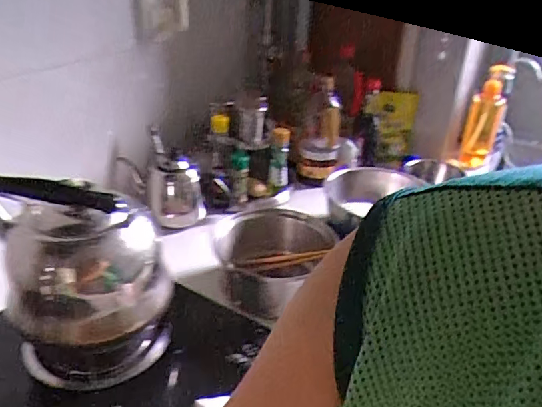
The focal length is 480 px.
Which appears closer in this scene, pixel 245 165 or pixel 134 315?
pixel 134 315

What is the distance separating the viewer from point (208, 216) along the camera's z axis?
3.581 ft

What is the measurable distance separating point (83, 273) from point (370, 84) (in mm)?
903

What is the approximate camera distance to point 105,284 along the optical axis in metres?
0.616

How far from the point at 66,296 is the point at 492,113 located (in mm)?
1247

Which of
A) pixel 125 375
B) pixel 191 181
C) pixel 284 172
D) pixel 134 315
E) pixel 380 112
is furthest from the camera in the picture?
pixel 380 112

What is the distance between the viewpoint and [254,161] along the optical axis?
1134 mm

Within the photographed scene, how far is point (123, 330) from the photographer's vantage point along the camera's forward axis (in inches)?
24.74

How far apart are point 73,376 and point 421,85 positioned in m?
1.182

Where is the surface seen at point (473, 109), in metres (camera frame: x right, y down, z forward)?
(0.557, -0.259, 1.363)

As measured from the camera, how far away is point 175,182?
102.8cm

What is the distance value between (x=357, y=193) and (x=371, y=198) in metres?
0.047

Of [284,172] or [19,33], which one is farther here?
[284,172]

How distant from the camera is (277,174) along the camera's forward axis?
116.5cm

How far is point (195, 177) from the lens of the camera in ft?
3.433

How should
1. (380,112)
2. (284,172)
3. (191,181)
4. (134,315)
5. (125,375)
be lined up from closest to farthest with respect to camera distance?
1. (134,315)
2. (125,375)
3. (191,181)
4. (284,172)
5. (380,112)

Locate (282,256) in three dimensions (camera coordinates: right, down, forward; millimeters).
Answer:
(20, 97, 880)

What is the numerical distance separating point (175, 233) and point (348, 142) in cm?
52.8

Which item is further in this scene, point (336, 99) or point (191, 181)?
point (336, 99)

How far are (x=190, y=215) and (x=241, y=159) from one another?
175 millimetres

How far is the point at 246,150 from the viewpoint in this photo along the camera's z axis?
114.0cm

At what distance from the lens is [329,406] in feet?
0.872

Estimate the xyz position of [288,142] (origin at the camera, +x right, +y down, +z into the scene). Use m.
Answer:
(0.041, -0.145, 1.153)
